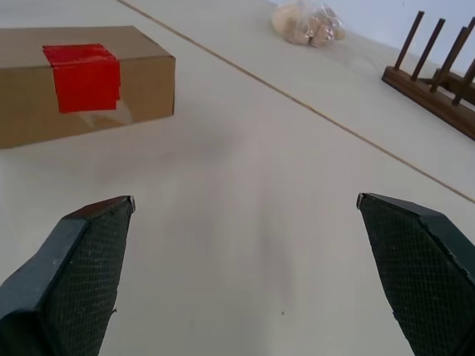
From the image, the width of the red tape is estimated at 39 mm.
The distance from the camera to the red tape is 202 mm.
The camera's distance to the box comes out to 195 mm.
